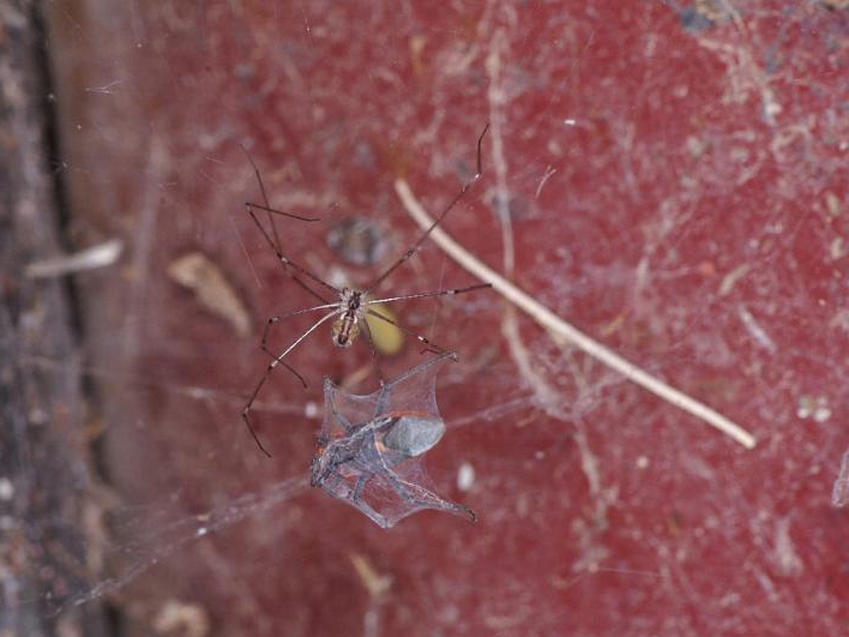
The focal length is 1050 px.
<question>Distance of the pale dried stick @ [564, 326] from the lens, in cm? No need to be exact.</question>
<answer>9 centimetres.</answer>
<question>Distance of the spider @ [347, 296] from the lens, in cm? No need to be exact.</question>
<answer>9 centimetres.</answer>
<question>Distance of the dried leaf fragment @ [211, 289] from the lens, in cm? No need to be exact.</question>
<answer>10 centimetres.</answer>
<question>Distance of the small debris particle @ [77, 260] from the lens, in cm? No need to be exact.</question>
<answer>11 centimetres.</answer>
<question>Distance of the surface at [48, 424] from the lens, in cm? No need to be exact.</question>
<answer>11 centimetres.</answer>
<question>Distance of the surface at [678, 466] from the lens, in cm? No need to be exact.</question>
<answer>9 centimetres.</answer>
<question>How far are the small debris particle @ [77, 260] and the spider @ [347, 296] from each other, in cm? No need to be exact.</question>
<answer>3 centimetres.</answer>
